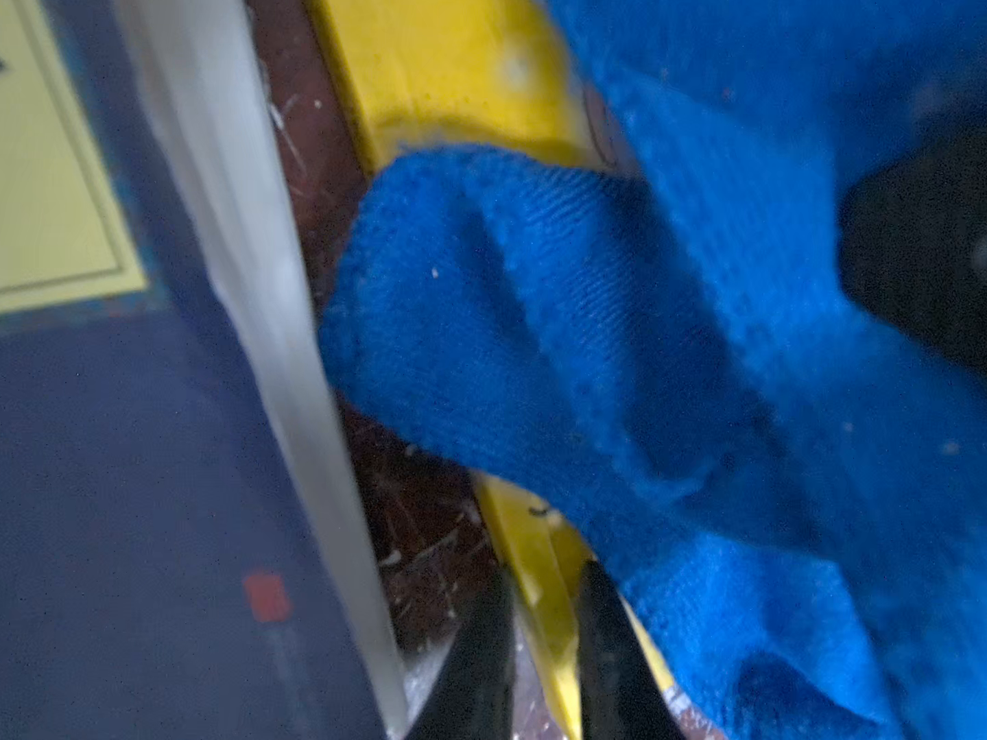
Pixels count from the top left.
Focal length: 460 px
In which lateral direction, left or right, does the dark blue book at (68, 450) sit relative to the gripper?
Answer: Left
